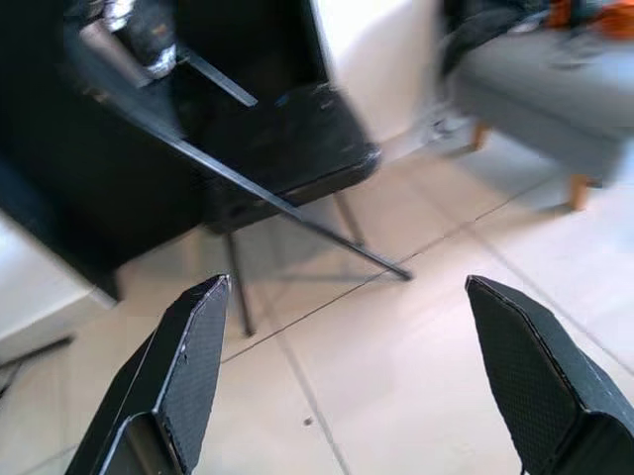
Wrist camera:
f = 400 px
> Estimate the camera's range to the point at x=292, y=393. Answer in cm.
93.7 cm
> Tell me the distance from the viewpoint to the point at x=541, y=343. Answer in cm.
7.7 cm
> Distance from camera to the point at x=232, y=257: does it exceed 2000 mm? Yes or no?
no
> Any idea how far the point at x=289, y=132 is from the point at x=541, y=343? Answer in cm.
86.2 cm
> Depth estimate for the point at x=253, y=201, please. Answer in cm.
80.2 cm
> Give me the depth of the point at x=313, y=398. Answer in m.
0.918 m
